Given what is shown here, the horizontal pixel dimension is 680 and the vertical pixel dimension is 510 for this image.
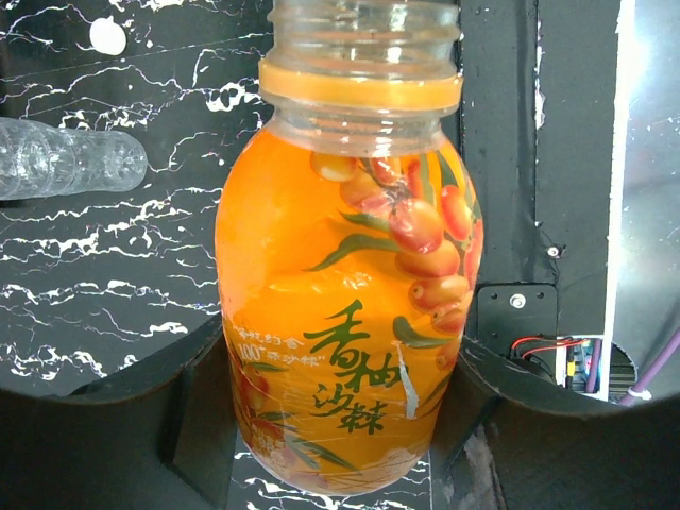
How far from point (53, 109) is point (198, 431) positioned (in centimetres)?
51.4

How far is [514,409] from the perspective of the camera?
0.069 metres

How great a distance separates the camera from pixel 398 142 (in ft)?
0.246

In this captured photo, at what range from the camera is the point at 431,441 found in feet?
0.370

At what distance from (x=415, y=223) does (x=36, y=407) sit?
6.1cm

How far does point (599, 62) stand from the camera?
0.327 metres

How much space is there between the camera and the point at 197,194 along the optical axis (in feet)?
1.454

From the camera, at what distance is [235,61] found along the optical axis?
15.68 inches

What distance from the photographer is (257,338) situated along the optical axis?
0.088 m

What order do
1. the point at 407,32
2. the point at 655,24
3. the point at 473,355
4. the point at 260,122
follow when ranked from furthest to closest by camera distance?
the point at 260,122 → the point at 655,24 → the point at 473,355 → the point at 407,32

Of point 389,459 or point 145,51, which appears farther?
point 145,51

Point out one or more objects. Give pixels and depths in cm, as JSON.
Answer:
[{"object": "short orange bottle", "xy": [340, 287], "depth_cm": 8.0}, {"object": "small white round disc", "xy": [108, 36], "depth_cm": 42.1}]

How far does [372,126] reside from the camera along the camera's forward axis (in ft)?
0.239

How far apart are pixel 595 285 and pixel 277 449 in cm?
35.9

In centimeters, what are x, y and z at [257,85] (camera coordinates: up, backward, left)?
(16.8, -39.9, 8.1)

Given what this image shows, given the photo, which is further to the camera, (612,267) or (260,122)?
(260,122)

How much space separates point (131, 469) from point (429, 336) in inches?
2.31

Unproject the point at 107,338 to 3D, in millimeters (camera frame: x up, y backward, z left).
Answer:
(-101, -523, 298)
